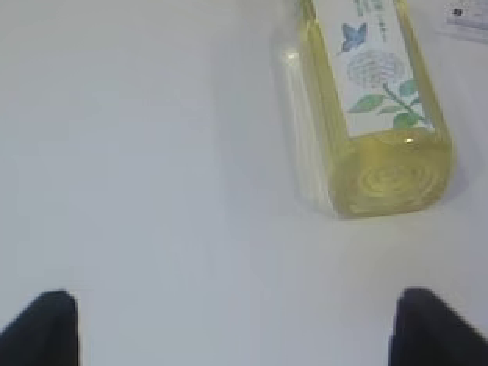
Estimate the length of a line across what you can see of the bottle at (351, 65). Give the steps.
Real size: about 6.2 cm
Endpoints: (305, 75), (420, 51)
Apparent size = sqrt((420 - 305)^2 + (75 - 51)^2) = 117 px
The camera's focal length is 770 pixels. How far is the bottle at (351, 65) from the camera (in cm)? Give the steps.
Depth = focal length * real size / apparent size = 770 * 6.2 / 117 = 40.8 cm
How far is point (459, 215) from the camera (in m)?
0.41
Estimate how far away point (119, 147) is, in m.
0.45
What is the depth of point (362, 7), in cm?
42.2
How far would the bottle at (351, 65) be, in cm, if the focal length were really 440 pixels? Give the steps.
Depth = focal length * real size / apparent size = 440 * 6.2 / 117 = 23.3 cm
